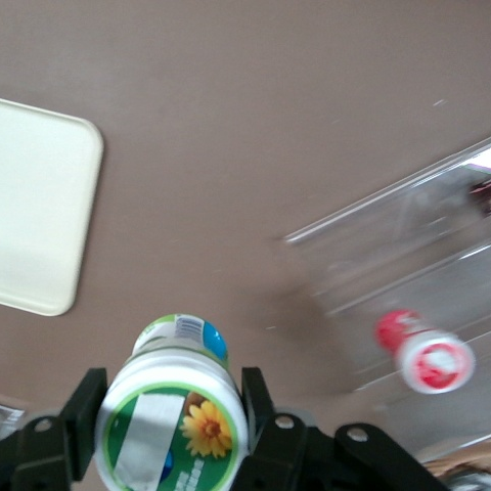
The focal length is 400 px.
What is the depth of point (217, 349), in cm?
19.2
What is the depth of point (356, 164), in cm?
49.1
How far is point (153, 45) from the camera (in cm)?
48.5
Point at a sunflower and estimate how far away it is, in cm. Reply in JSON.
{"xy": [206, 427], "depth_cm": 13.4}
